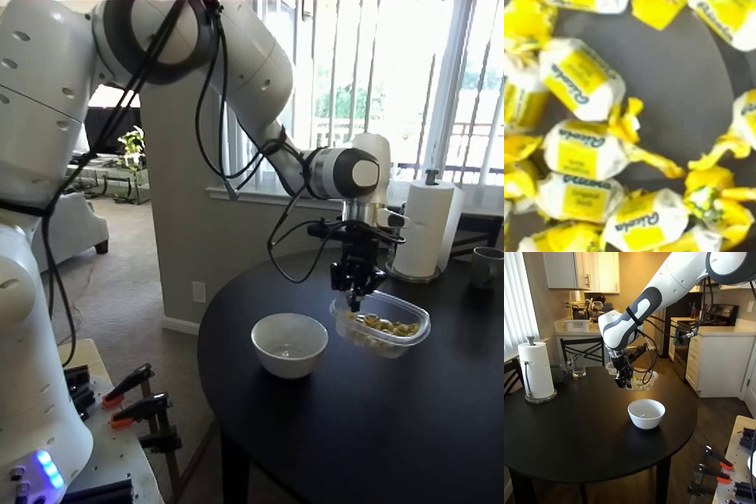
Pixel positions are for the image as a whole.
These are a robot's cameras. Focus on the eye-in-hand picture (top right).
Quick one: depth of the point at (x=581, y=212)? (in cm) Leave out the unit.
20.8
Range to the point at (x=651, y=67)? (in cm) Leave out the unit.
21.0
Checking: how far is the point at (x=730, y=84) from my camera right now? (in cm) Leave out the unit.
20.3
At what distance from the camera does the point at (x=517, y=24) appear? (in cm) Leave out the unit.
21.0
Please report the distance between the lens and the point at (x=630, y=136). (in cm) Leave out the unit.
20.7
